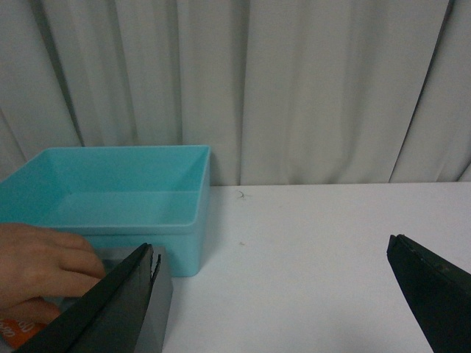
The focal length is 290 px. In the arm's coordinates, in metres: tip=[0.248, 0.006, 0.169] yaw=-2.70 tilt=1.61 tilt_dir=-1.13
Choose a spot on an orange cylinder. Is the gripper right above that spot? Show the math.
Orange cylinder: at (12, 331)
Where the gripper would land: below the picture
Offset right in the picture ≈ -0.248 m
Offset up in the picture ≈ 0.121 m
Picture right, in the arm's axes = (cos(yaw), sin(yaw)) = (cos(-2.70), sin(-2.70)) = (-0.904, -0.427)
Picture up, in the arm's axes = (-sin(yaw), cos(yaw)) = (0.427, -0.904)
Move = offset right * picture right + offset up * picture up = -0.248 * (-0.904, -0.427) + 0.121 * (0.427, -0.904) = (0.276, -0.003) m
Goal = tip + move = (0.248, 0.006) + (0.276, -0.003) = (0.524, 0.003) m
Length of the move = sqrt(0.276^2 + (-0.003)^2) = 0.276 m
Lined up (within 0.02 m)? 0.276 >= 0.02, so no
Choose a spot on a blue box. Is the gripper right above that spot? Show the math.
Blue box: at (184, 247)
Where the gripper would land: below the picture
Offset right in the picture ≈ -0.078 m
Offset up in the picture ≈ 0.217 m
Picture right, in the arm's axes = (cos(yaw), sin(yaw)) = (cos(-2.70), sin(-2.70)) = (-0.904, -0.427)
Picture up, in the arm's axes = (-sin(yaw), cos(yaw)) = (0.427, -0.904)
Move = offset right * picture right + offset up * picture up = -0.078 * (-0.904, -0.427) + 0.217 * (0.427, -0.904) = (0.163, -0.163) m
Goal = tip + move = (0.248, 0.006) + (0.163, -0.163) = (0.411, -0.157) m
Length of the move = sqrt(0.163^2 + (-0.163)^2) = 0.231 m
Lined up (within 0.02 m)? 0.231 >= 0.02, so no
